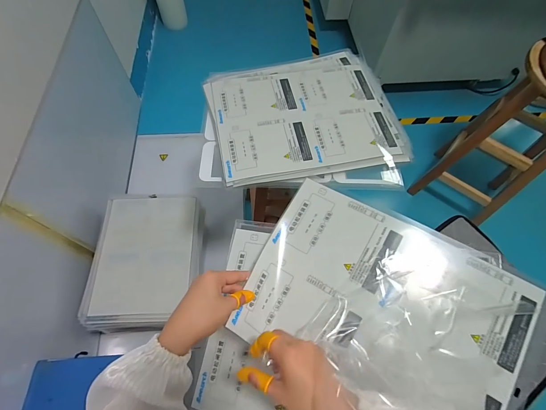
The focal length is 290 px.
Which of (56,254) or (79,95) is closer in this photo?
(56,254)

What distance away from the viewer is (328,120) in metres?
0.625

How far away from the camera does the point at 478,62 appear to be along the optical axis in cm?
143.1

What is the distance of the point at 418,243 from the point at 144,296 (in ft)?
2.596

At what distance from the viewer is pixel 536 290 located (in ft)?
1.268

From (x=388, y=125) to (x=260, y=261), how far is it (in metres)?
0.424

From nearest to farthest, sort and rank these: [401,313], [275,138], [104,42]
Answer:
[401,313]
[275,138]
[104,42]

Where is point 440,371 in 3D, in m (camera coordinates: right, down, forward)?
(0.216, 0.214, 0.368)

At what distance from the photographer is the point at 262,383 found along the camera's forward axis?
324 millimetres

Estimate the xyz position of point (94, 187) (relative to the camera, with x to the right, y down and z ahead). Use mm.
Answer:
(-637, -63, 1019)

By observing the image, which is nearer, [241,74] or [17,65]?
[241,74]

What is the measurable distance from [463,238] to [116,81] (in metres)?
1.371

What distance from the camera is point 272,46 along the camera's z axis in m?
2.424

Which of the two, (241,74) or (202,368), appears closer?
(202,368)

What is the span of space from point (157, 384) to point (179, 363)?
3.0 cm

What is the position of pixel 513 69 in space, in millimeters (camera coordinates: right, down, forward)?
(1159, -651, 1377)

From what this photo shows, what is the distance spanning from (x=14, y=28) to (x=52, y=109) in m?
0.267

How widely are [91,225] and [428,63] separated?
5.572ft

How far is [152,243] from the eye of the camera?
3.060ft

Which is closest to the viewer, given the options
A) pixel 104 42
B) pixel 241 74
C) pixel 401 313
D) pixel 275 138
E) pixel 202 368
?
pixel 401 313

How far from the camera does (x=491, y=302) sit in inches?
15.44

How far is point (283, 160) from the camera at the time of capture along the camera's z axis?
0.581 meters

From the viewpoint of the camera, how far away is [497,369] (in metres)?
0.365
